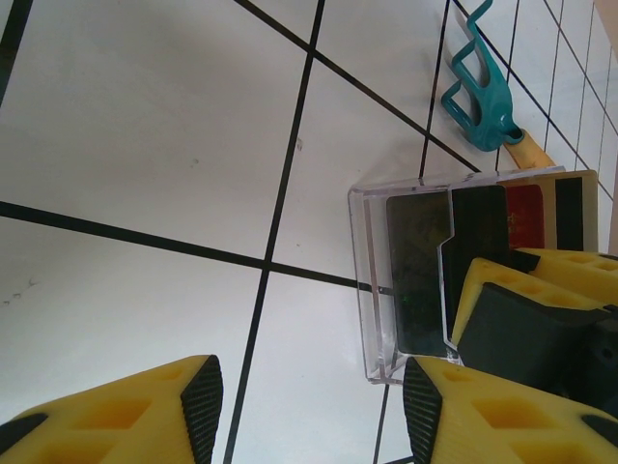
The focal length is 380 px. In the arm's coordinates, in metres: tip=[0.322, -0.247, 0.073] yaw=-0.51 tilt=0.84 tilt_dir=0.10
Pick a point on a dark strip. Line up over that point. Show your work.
Dark strip: at (277, 213)
Where the gripper would land: (193, 323)
Gap right in the image ≈ 0.038 m
Gap up in the image ≈ 0.042 m
Image right, in the arm's axes = (cos(yaw), sin(yaw)) = (cos(-0.51), sin(-0.51)) = (0.873, -0.488)
Image up, in the arm's axes = (-sin(yaw), cos(yaw)) = (0.488, 0.873)
Move = gap right × image right + gap up × image up = 0.038 × (0.873, -0.488) + 0.042 × (0.488, 0.873) = (0.054, 0.018) m
Goal = tip + move = (0.322, -0.247) + (0.054, 0.018) = (0.376, -0.229) m
Length of the move = √(0.054² + 0.018²) = 0.057 m
Already lined up (within 0.02 m)? 0.057 ≥ 0.02, so no
